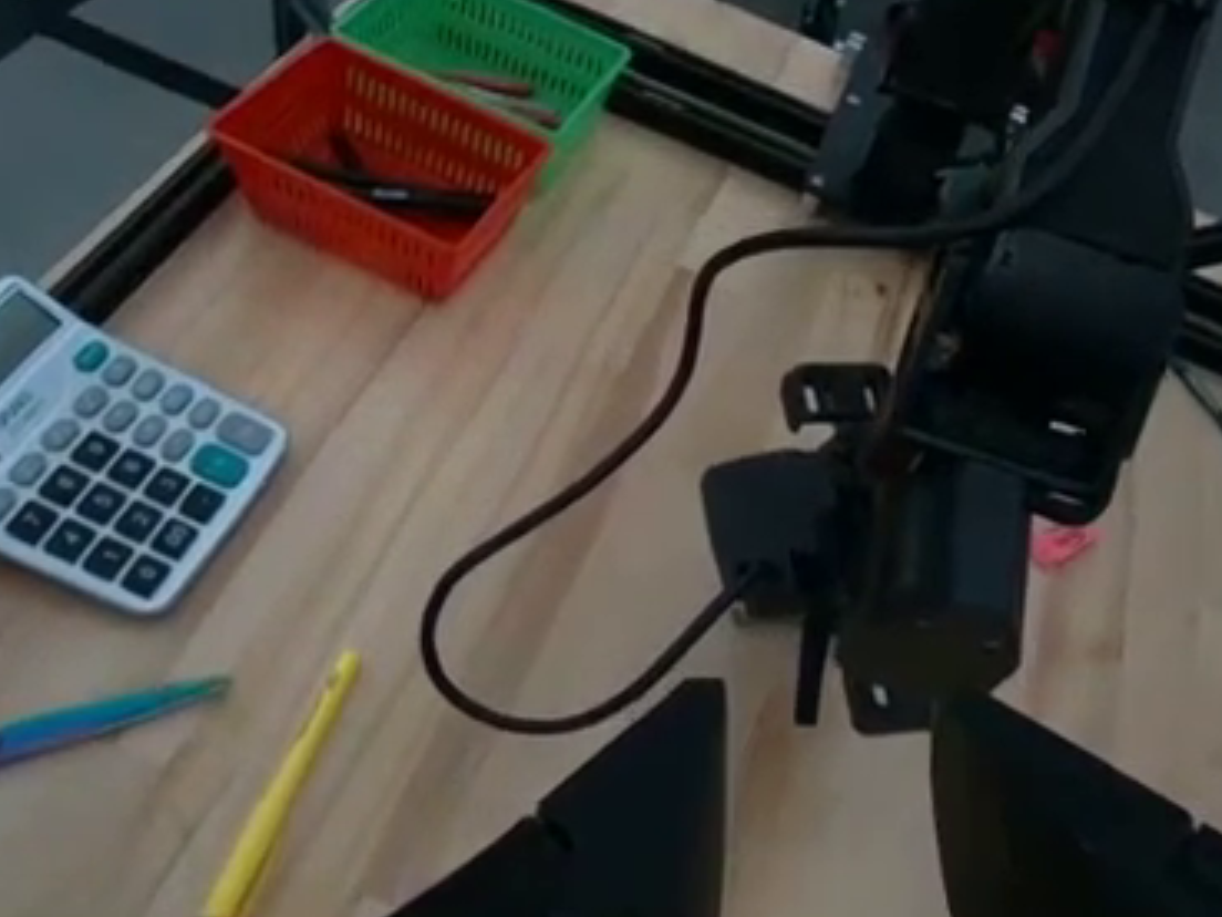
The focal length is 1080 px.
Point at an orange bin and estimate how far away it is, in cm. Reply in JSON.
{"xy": [426, 137], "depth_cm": 64.2}
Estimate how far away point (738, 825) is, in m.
0.50
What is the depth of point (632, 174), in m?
0.72
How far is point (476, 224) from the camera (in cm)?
64.0
